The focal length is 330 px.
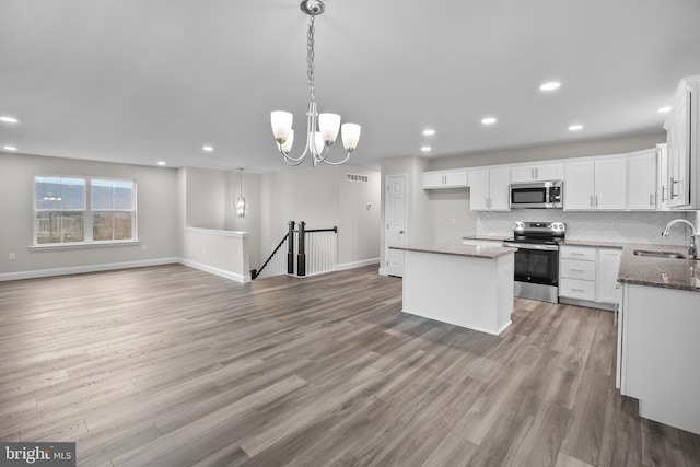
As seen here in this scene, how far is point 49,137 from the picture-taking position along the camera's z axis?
4.94 m

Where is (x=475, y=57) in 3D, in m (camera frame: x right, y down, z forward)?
(0.94, -1.32, 2.45)

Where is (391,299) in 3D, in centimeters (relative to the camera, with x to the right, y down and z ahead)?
(64, 102, 507)

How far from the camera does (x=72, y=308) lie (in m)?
4.56

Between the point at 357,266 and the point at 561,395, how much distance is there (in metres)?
5.76

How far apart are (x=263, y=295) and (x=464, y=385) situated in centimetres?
359

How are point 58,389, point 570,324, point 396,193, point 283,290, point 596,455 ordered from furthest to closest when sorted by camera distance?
point 396,193 → point 283,290 → point 570,324 → point 58,389 → point 596,455

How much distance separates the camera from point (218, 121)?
13.6 ft

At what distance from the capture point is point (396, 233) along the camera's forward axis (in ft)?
22.5

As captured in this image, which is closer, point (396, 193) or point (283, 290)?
point (283, 290)

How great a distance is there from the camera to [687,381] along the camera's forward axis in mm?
2053

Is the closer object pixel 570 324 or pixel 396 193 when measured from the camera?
pixel 570 324

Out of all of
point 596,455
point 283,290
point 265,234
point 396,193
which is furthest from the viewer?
point 265,234

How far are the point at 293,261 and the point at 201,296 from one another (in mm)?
2216

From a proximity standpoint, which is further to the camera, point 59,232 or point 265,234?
point 265,234

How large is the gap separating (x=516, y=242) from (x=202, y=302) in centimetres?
494

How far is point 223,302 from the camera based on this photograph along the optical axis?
4.91m

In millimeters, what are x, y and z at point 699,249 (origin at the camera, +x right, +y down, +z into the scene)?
(3983, 187, 3727)

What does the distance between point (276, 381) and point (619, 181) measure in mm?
5129

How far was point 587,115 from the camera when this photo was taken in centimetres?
378

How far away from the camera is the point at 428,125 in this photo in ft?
14.0

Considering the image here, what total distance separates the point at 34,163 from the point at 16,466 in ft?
23.4

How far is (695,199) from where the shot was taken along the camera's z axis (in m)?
2.12
